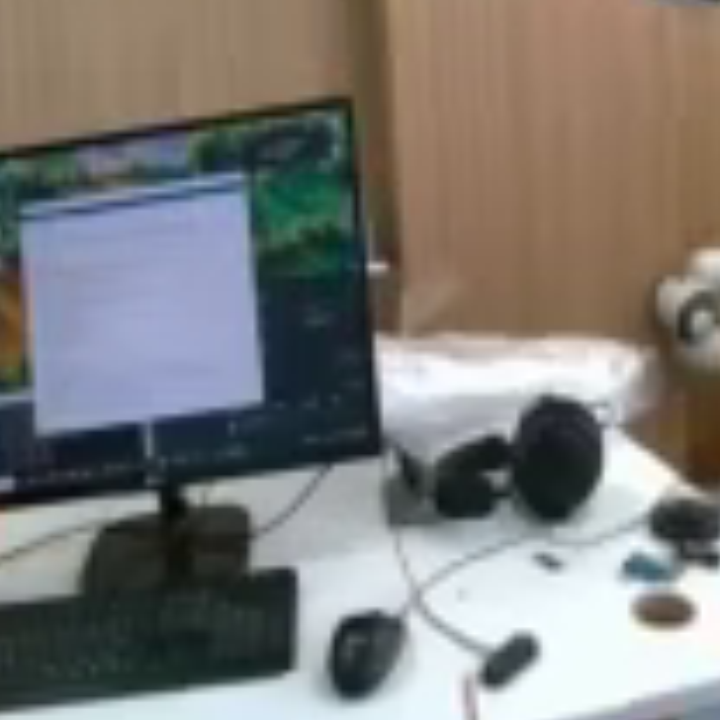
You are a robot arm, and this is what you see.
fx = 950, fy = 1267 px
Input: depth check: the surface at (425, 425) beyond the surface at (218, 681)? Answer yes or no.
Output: yes
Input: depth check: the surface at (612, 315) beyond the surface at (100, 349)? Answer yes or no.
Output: yes
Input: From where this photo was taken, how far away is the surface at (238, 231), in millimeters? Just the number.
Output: 1111
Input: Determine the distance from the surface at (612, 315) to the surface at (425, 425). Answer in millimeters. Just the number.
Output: 1755
